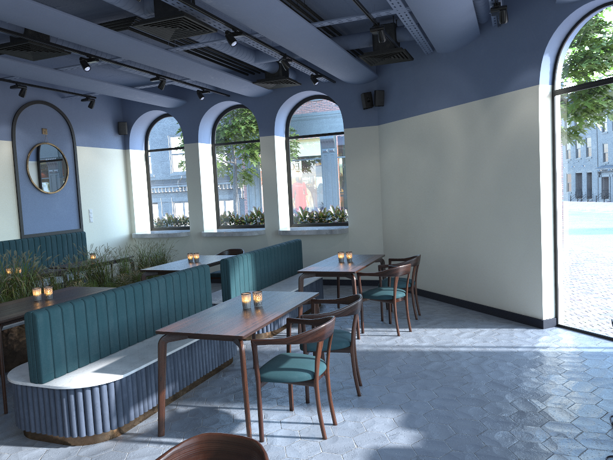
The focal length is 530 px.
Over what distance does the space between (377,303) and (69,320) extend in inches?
184

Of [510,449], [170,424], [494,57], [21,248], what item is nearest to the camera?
[510,449]

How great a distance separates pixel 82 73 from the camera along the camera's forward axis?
30.4ft

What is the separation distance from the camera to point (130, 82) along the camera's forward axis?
10.1m

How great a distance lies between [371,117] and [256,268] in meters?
3.62

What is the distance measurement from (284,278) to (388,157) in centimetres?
273

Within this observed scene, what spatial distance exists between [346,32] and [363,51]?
1.14 meters

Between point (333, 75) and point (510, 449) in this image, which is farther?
point (333, 75)

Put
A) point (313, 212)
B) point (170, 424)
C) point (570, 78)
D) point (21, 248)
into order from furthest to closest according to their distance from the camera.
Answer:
point (313, 212)
point (21, 248)
point (570, 78)
point (170, 424)

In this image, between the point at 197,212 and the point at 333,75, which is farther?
the point at 197,212

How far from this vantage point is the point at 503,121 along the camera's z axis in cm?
623

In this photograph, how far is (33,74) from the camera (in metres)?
7.03

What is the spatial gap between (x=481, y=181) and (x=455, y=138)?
0.76 meters

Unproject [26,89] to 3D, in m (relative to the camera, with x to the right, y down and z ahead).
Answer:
(-4.13, -2.07, 7.83)

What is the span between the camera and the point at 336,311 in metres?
4.13

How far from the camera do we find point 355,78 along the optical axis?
834cm

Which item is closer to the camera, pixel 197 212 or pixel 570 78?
pixel 570 78

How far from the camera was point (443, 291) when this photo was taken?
752cm

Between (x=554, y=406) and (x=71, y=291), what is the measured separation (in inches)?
181

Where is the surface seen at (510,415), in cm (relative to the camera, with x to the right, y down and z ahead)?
(146, 132, 379)

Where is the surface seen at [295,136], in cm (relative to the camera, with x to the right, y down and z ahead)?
(-20, -172, 982)

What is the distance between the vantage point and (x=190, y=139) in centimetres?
1010

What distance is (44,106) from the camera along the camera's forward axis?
8.87 m
